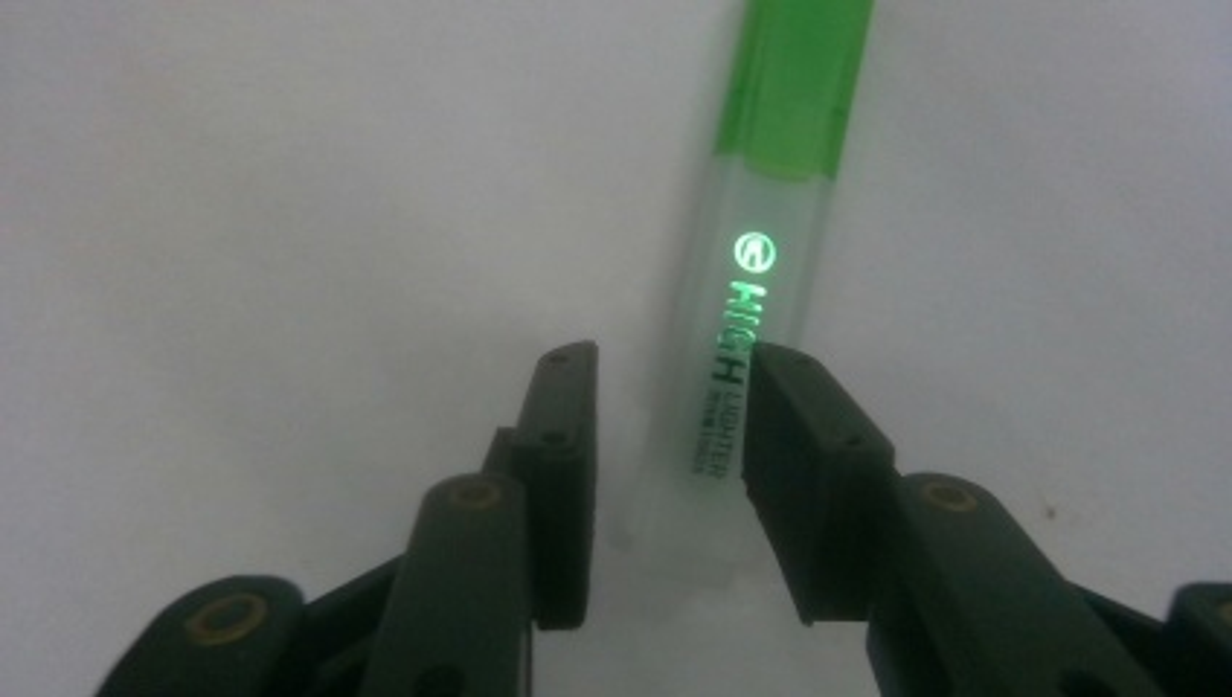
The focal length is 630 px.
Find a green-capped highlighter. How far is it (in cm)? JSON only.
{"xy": [690, 521], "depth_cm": 13.1}
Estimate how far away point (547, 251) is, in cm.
14.2
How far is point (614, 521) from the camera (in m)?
0.143
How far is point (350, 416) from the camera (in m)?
0.142
